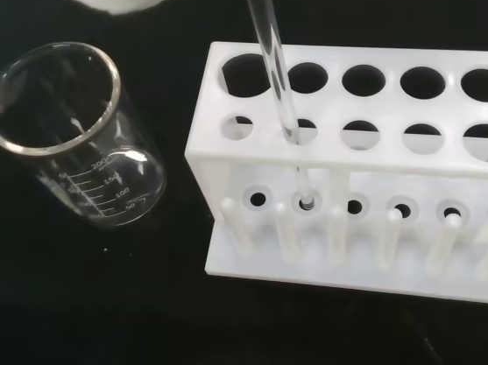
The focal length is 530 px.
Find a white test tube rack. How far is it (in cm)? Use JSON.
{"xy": [413, 244], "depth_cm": 30.5}
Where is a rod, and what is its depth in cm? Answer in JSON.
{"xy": [267, 34], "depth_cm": 19.8}
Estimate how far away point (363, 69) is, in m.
0.272
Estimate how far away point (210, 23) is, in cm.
40.8
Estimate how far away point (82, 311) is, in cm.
30.6
